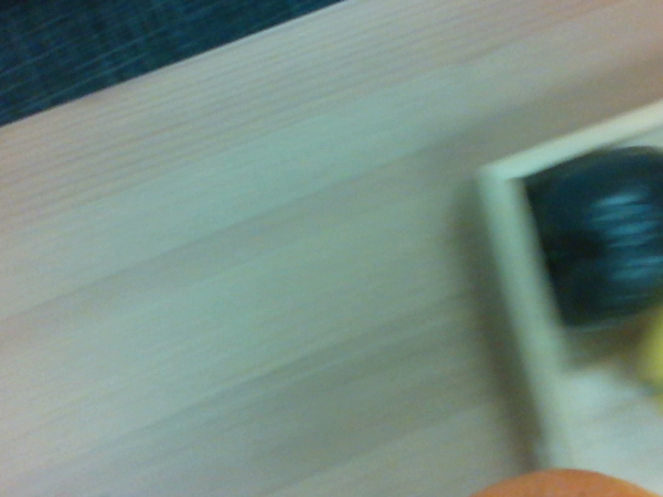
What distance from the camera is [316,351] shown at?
0.350 meters

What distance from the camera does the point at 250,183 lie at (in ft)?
1.154

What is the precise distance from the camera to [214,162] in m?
0.351

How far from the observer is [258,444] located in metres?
0.346

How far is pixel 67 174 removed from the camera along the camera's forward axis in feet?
1.140

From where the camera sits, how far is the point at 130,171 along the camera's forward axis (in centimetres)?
34.9

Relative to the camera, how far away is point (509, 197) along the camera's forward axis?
32.1cm

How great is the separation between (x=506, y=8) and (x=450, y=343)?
13.3cm

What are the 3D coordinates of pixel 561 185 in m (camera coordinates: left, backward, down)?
(-0.078, -0.316, -0.022)

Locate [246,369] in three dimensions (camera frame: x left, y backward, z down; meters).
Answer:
(0.032, -0.348, 0.046)

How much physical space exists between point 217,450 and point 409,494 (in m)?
0.074

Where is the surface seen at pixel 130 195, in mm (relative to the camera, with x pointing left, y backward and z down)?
(76, -348, -20)

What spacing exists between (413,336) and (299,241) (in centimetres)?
5.6

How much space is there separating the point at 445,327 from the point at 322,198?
0.223ft

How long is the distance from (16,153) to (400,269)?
5.96 inches

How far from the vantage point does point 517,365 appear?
346mm

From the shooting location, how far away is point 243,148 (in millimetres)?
353

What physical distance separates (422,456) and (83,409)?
0.127 m
